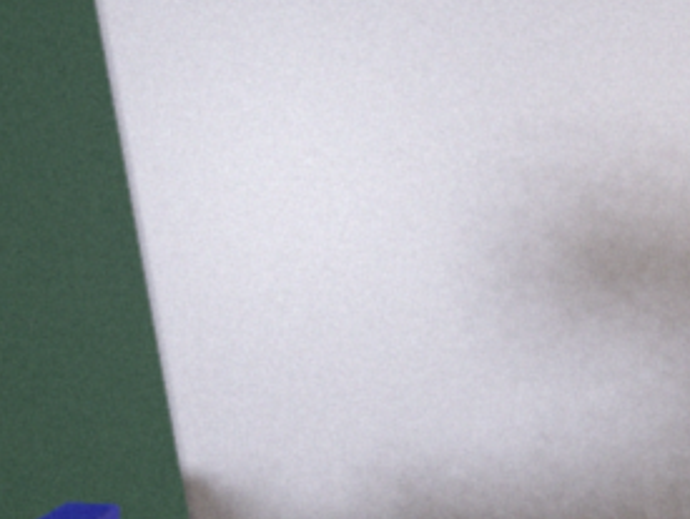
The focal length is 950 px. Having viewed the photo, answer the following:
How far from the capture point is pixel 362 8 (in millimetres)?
174

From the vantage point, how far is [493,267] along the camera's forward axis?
0.566 feet

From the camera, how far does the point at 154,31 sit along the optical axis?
180 millimetres

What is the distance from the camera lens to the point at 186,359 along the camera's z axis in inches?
7.14
